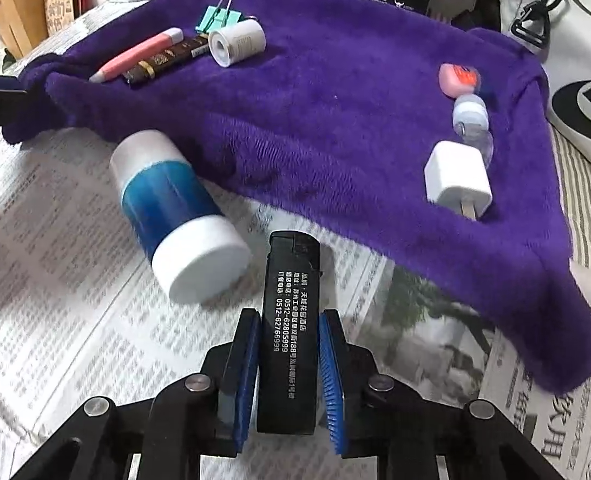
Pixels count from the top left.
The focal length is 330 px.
**Give the depth of the point at <55, 234> relative to the camera. No need to be exact. Don't use digits.**
One hundred forty-four millimetres.

**Give the depth of the point at <514, 97> relative to the camera. No need to be exact. Don't use digits.**
One hundred ninety-two millimetres.

**Give the depth of the point at <191, 97> relative to the camera. No need to be exact. Don't use digits.**
One hundred ninety-two millimetres.

**Give the depth of the point at <332, 192> relative to the camera. No need to be exact. Don't use digits.**
One hundred twenty-six millimetres.

